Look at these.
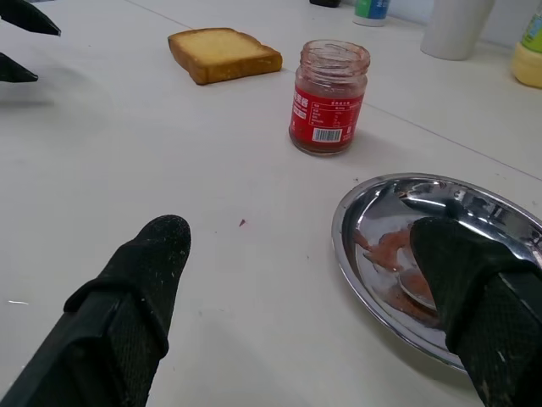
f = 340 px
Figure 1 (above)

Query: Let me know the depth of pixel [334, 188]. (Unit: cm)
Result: approximately 26.0 cm
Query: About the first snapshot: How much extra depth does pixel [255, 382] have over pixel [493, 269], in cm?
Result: approximately 8.5 cm
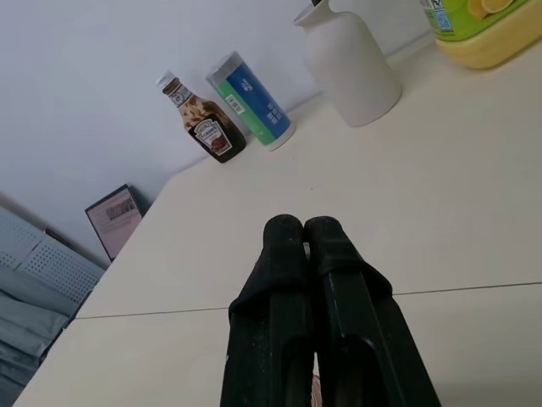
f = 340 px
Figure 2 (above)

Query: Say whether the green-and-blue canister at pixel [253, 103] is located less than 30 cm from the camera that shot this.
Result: no
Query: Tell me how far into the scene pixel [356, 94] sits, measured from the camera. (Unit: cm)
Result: approximately 39.5 cm
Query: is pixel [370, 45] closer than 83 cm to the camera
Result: yes
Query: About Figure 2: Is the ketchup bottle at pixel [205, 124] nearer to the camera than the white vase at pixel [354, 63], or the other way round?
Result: the white vase
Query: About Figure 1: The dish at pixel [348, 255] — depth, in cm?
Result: approximately 19.0 cm
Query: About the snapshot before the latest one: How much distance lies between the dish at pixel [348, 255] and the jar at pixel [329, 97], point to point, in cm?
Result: approximately 13.4 cm
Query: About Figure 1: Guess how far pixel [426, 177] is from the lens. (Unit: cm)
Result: approximately 24.0 cm
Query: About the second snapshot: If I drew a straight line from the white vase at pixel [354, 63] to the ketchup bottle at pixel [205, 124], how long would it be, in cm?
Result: approximately 34.2 cm
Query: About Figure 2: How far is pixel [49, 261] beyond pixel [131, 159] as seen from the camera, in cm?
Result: approximately 52.7 cm
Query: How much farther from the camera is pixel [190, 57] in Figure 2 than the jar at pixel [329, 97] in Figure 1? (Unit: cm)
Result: 36.7 cm
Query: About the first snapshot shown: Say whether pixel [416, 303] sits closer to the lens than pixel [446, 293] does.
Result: no
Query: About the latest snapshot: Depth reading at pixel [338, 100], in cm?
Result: approximately 41.2 cm
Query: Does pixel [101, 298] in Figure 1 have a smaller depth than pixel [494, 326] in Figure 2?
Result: yes
